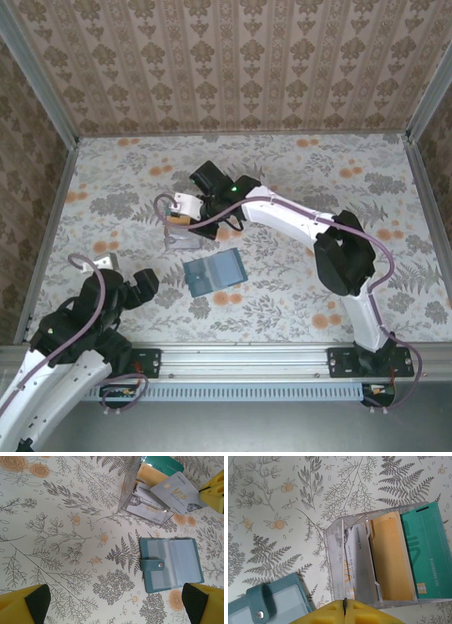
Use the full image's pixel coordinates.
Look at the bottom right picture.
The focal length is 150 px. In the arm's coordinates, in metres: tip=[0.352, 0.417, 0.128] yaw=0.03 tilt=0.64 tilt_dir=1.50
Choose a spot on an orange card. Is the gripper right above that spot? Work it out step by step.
Orange card: at (392, 561)
Spot straight below the gripper: (337, 594)
Offset right in the picture ≈ 0.055 m
Offset up in the picture ≈ 0.034 m
Picture right, in the arm's axes = (cos(yaw), sin(yaw)) = (cos(0.03), sin(0.03)) = (1.000, 0.030)
Picture up, in the arm's axes = (-sin(yaw), cos(yaw)) = (-0.030, 1.000)
Move = offset right × picture right + offset up × picture up = 0.055 × (1.000, 0.030) + 0.034 × (-0.030, 1.000) = (0.054, 0.036) m
Target = tip + move = (0.352, 0.417) + (0.054, 0.036) = (0.406, 0.453) m
Distance to move = √(0.054² + 0.036²) = 0.065 m
Lined up (within 0.02 m)? 0.065 ≥ 0.02, so no
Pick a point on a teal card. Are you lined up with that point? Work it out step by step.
Teal card: at (426, 553)
Spot straight below the gripper: (337, 594)
Offset right in the picture ≈ 0.088 m
Offset up in the picture ≈ 0.041 m
Picture right, in the arm's axes = (cos(yaw), sin(yaw)) = (cos(0.03), sin(0.03)) = (1.000, 0.030)
Picture up, in the arm's axes = (-sin(yaw), cos(yaw)) = (-0.030, 1.000)
Move = offset right × picture right + offset up × picture up = 0.088 × (1.000, 0.030) + 0.041 × (-0.030, 1.000) = (0.087, 0.044) m
Target = tip + move = (0.352, 0.417) + (0.087, 0.044) = (0.439, 0.461) m
Distance to move = √(0.087² + 0.044²) = 0.097 m
Lined up (within 0.02 m)? 0.097 ≥ 0.02, so no
